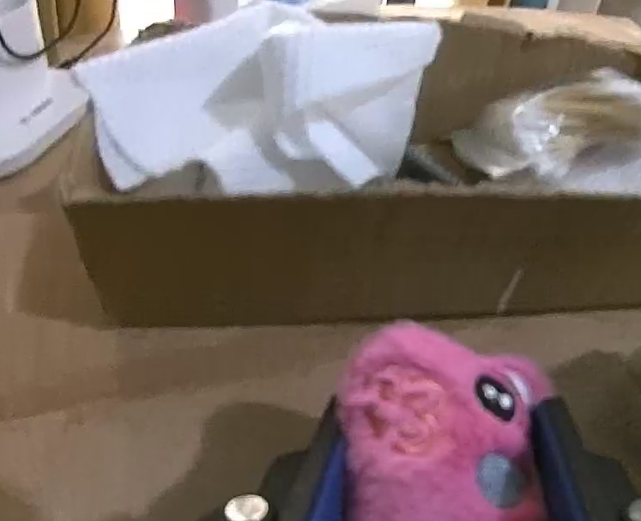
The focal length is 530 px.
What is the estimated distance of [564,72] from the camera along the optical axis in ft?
0.778

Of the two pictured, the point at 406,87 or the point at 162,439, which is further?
the point at 406,87

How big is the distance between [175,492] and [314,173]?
11.3 cm

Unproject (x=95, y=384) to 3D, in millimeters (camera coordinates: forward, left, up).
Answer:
(172, 82, -42)

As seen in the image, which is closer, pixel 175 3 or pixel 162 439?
pixel 162 439

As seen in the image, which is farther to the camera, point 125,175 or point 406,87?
point 406,87

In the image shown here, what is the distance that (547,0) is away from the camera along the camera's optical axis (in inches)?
41.18

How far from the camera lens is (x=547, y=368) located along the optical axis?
17.6 centimetres

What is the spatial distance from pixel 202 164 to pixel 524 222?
0.097m

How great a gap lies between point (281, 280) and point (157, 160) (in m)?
0.062

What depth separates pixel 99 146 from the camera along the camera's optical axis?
16.9 centimetres

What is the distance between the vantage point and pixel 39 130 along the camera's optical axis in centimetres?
26.4

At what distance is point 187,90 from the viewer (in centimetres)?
19.2

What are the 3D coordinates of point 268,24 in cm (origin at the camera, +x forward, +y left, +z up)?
(20.9, 2.6, 10.0)

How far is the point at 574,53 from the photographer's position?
231 mm

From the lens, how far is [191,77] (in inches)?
7.58

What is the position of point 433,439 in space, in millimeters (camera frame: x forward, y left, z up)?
(94, -21, -34)

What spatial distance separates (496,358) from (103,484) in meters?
0.126

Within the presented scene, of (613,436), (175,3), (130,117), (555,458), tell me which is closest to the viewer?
(555,458)

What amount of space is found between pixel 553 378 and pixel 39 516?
18.5cm

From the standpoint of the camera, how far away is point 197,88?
195 mm

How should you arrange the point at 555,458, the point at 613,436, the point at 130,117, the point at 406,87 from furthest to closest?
the point at 406,87 > the point at 130,117 > the point at 613,436 > the point at 555,458

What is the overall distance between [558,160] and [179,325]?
16.0 centimetres
